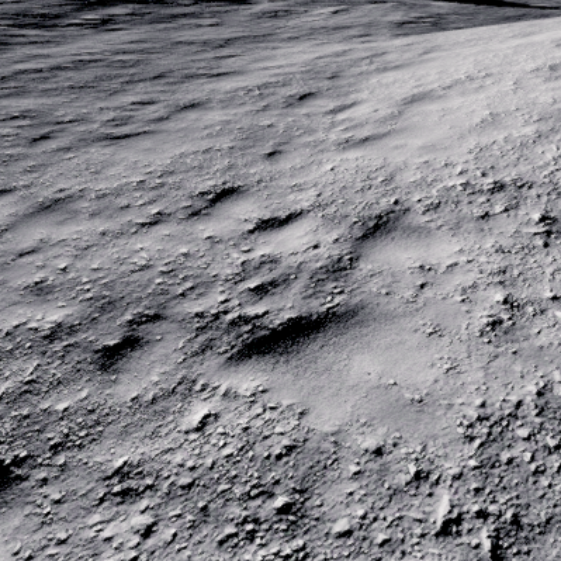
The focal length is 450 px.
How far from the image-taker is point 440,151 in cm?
583

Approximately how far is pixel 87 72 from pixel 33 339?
9.66 m

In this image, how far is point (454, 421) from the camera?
2.64m

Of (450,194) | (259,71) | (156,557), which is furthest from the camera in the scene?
(259,71)

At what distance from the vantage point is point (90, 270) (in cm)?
461

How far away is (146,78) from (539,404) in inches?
431

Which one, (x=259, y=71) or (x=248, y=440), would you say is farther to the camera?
(x=259, y=71)

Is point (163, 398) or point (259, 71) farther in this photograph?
point (259, 71)

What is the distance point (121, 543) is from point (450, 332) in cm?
252

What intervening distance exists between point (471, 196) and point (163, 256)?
10.8 feet

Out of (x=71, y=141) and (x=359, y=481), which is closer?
(x=359, y=481)

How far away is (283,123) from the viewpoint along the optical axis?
25.7 feet

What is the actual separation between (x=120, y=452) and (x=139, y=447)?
0.13m

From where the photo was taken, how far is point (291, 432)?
109 inches

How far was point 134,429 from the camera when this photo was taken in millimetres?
3002

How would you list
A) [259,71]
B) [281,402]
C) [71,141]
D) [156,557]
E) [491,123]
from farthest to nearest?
[259,71] → [71,141] → [491,123] → [281,402] → [156,557]

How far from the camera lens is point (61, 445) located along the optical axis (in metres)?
2.94

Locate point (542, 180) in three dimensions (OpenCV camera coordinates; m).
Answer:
(2.73, -1.01, 4.80)

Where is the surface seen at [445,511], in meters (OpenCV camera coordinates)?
(0.87, 1.23, 2.25)

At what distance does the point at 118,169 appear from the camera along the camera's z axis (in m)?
6.73

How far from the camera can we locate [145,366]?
348 cm

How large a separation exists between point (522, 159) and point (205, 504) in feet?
16.3

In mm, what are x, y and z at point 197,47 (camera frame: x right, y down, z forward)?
(-2363, -6572, 13720)
